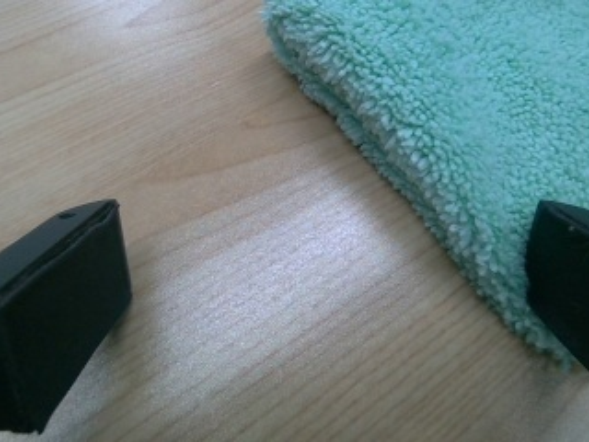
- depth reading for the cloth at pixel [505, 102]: 96 mm
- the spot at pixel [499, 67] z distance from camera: 100 mm
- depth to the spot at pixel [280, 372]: 89 mm
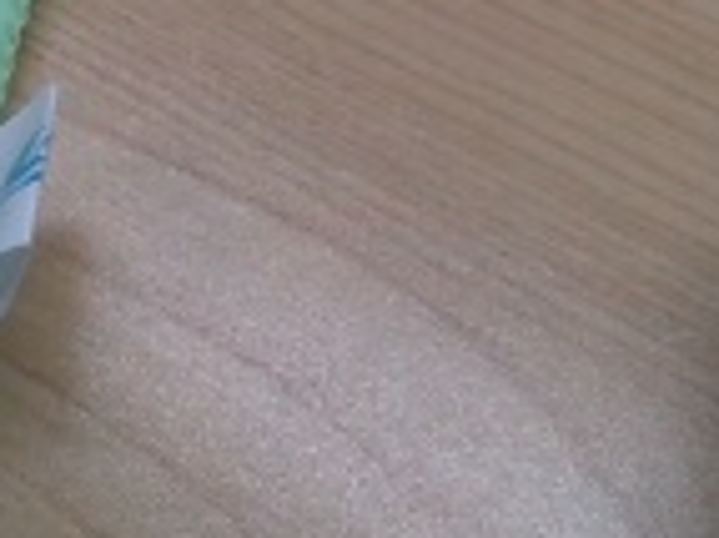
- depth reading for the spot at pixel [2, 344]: 98 mm
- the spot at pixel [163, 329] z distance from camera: 100 mm
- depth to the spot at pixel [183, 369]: 100 mm
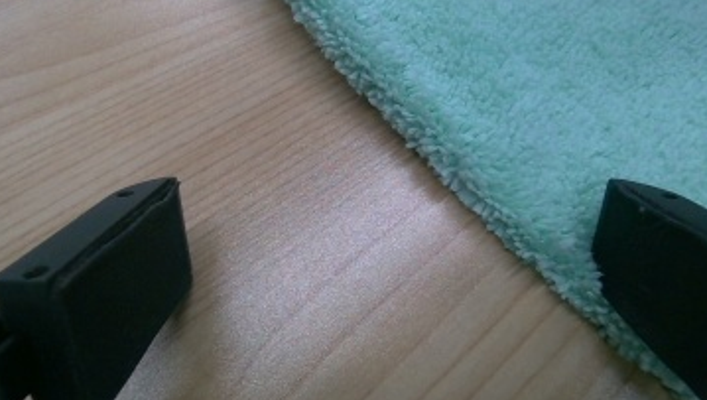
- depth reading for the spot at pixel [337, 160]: 109 mm
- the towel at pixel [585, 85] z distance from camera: 104 mm
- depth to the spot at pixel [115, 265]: 65 mm
